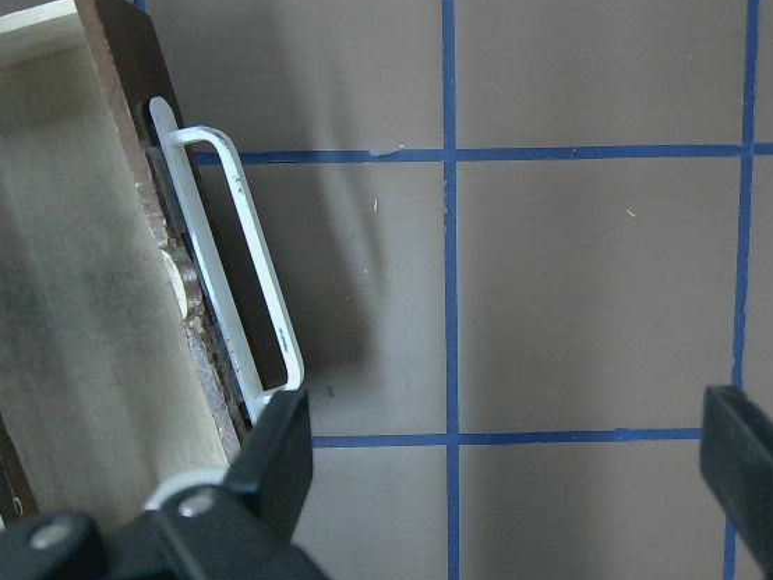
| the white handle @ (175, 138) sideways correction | Left by 17.0 centimeters |
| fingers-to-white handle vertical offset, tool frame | Up by 5.6 centimeters |
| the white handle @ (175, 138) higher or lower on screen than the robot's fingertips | Higher |
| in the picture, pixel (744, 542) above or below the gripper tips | Below |
